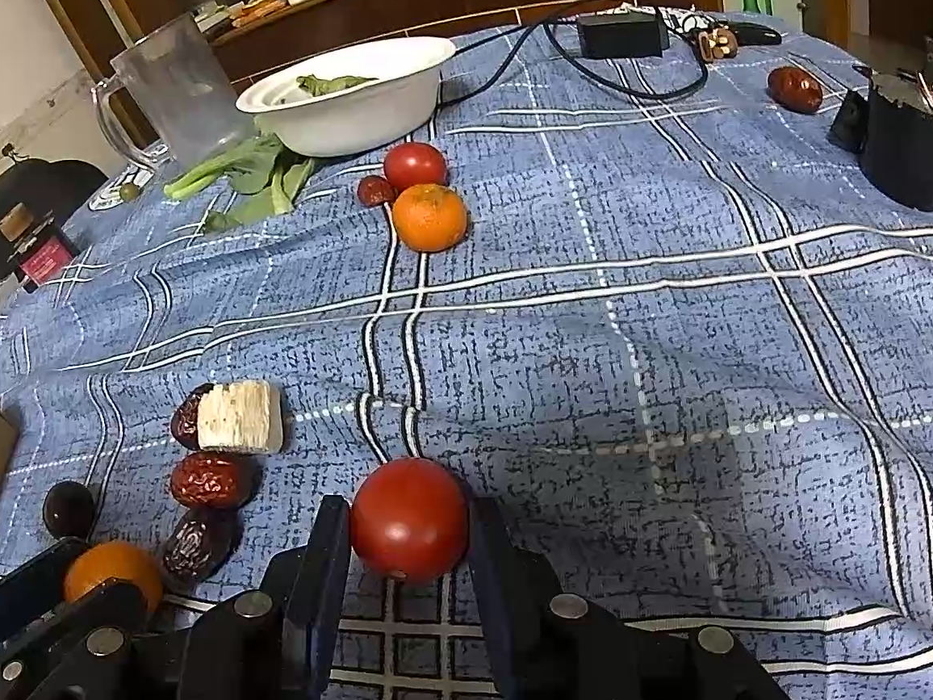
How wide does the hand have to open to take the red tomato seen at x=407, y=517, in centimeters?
2.8 centimeters.

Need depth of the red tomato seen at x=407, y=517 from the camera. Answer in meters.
0.108 meters.

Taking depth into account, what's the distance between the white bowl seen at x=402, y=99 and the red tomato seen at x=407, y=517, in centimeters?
25.1 centimeters.

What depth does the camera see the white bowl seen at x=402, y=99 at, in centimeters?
26.2 centimeters.

